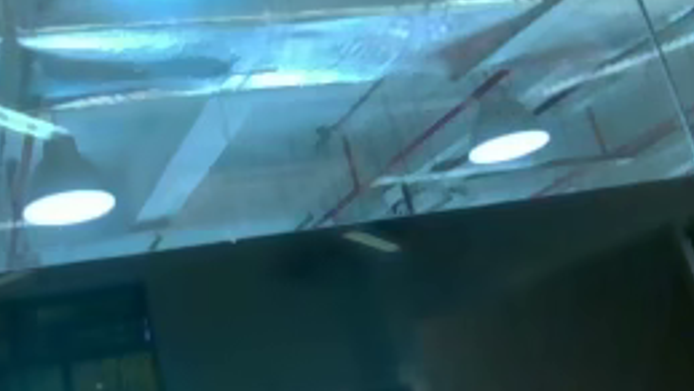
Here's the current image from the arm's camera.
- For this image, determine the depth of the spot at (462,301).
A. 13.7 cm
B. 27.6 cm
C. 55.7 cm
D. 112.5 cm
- D
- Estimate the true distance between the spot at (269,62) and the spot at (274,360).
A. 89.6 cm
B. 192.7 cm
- A
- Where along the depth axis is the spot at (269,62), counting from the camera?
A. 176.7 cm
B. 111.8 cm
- A
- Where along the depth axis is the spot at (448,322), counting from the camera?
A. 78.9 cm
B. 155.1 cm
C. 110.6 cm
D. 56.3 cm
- C
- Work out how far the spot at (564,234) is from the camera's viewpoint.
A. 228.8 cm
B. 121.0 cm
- B
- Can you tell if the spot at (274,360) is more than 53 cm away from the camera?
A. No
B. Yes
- B
